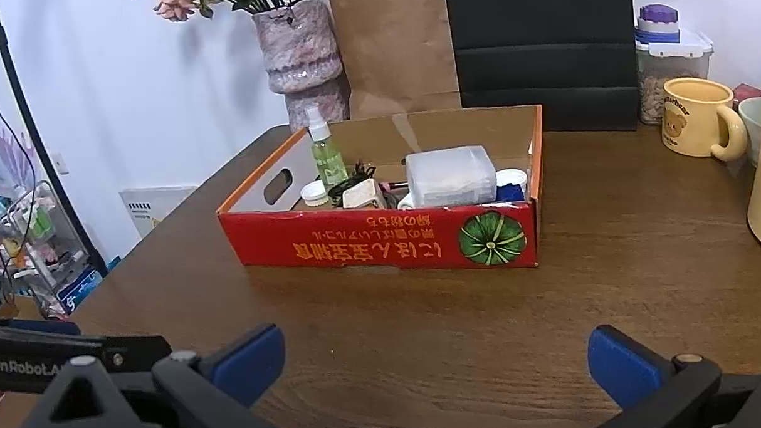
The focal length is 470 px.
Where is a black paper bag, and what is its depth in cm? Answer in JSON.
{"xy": [536, 10], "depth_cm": 56.8}
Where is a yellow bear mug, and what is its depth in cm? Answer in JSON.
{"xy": [696, 125], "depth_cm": 50.2}
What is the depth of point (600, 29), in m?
0.55
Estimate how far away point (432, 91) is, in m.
0.71
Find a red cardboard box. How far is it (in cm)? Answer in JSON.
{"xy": [373, 244], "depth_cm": 42.9}
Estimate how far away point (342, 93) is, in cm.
79.4
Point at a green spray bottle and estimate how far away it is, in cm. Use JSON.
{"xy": [322, 153], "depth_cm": 52.8}
